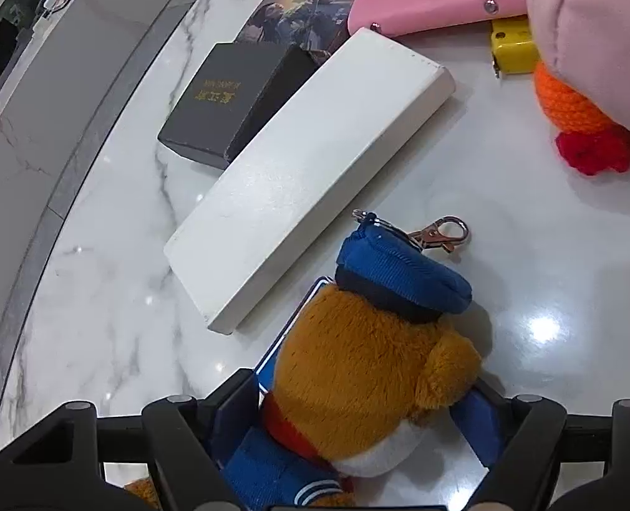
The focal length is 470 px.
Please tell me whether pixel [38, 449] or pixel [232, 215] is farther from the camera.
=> pixel [232, 215]
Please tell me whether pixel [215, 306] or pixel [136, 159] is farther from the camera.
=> pixel [136, 159]
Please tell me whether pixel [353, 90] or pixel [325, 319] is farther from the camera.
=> pixel [353, 90]
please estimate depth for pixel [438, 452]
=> 5.6 inches
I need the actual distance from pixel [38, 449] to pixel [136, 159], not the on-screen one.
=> 11.2 inches
